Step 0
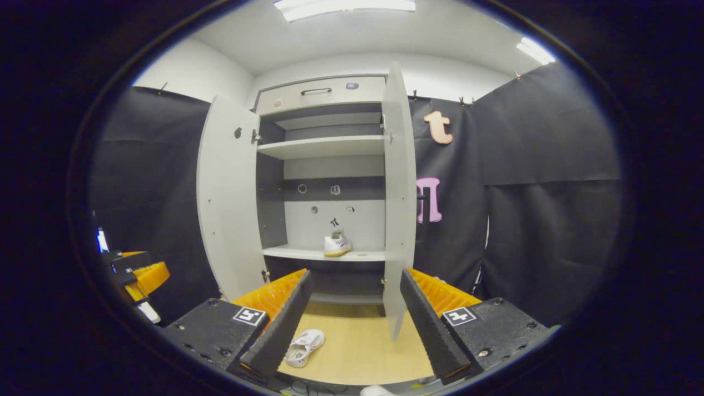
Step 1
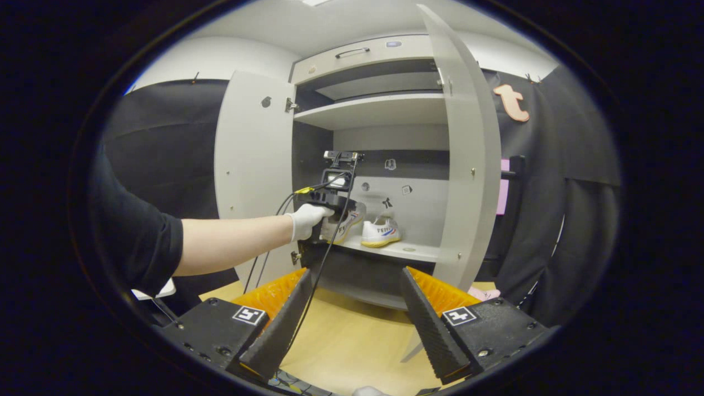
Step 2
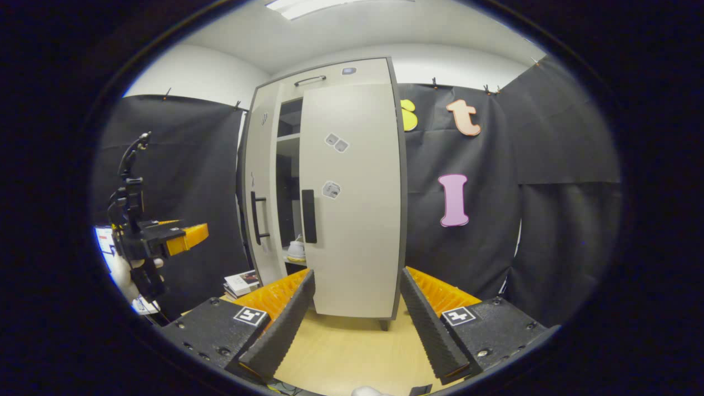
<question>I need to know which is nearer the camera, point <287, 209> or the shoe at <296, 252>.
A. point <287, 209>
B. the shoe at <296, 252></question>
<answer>B. the shoe at <296, 252></answer>
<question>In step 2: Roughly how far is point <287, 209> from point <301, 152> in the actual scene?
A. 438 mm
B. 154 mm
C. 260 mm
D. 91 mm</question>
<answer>A. 438 mm</answer>
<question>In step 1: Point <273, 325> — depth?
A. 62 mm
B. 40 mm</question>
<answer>A. 62 mm</answer>
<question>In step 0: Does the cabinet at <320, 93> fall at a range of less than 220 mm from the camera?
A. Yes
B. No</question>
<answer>B. No</answer>
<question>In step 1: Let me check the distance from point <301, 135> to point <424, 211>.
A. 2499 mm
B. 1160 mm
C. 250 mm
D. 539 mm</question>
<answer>D. 539 mm</answer>
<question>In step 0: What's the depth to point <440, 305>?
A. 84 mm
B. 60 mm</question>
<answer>A. 84 mm</answer>
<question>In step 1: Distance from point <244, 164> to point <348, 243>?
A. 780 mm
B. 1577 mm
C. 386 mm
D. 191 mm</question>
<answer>C. 386 mm</answer>
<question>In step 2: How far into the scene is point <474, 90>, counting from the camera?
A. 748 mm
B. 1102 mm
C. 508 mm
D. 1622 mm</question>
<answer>A. 748 mm</answer>
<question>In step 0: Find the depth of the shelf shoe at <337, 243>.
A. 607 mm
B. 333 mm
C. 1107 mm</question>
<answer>A. 607 mm</answer>
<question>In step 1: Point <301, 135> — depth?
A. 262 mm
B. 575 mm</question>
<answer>B. 575 mm</answer>
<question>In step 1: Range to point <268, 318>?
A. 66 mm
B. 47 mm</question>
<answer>A. 66 mm</answer>
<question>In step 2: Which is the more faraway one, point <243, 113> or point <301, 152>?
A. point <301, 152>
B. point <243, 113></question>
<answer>B. point <243, 113></answer>
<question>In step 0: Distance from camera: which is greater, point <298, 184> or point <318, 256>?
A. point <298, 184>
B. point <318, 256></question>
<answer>A. point <298, 184></answer>
